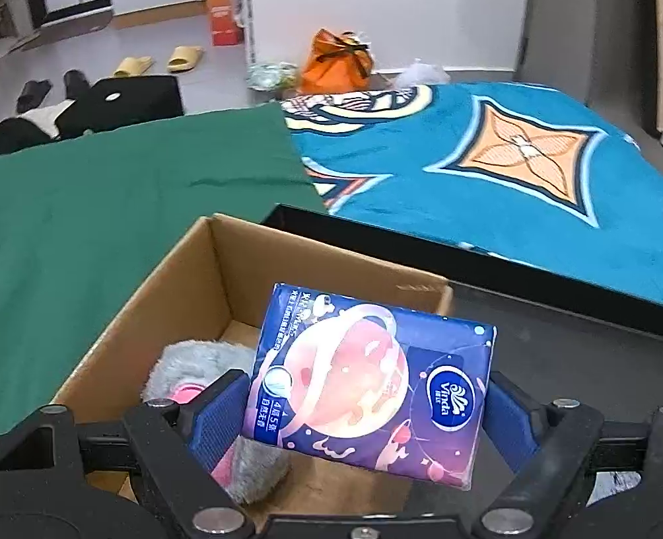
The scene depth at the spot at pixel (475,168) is 48.4 cm.
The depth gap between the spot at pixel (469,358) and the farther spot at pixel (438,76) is 120.3 cm.
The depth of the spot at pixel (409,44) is 148.0 cm.
